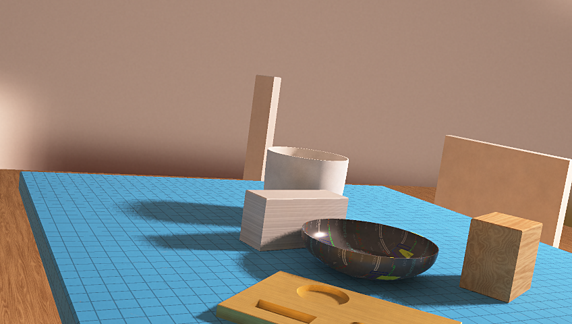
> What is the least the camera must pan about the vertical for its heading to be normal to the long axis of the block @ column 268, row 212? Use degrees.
Approx. 36 degrees
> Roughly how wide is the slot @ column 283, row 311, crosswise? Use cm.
Approx. 1.7 centimeters
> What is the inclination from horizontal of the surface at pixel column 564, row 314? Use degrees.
Approx. 0 degrees
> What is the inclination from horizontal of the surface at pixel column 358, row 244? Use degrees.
Approx. 34 degrees
